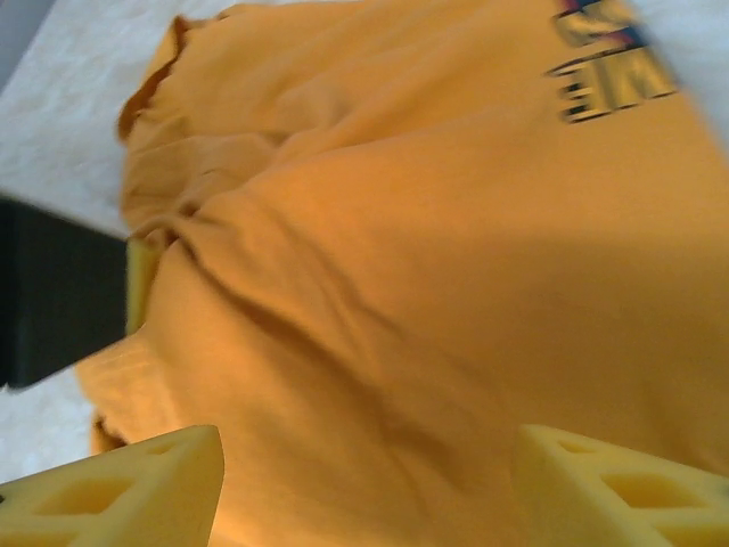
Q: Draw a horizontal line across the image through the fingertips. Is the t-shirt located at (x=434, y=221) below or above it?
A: The t-shirt located at (x=434, y=221) appears above the fingertips in the image.
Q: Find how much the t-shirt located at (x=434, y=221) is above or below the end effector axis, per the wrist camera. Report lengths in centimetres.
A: Nudge it 1.7 centimetres up.
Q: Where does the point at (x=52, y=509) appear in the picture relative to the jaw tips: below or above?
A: In the picture, the point at (x=52, y=509) is below the jaw tips.
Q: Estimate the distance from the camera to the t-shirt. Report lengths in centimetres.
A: Its depth is about 17.3 centimetres.
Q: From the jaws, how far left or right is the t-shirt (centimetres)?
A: Around 2.7 centimetres right.
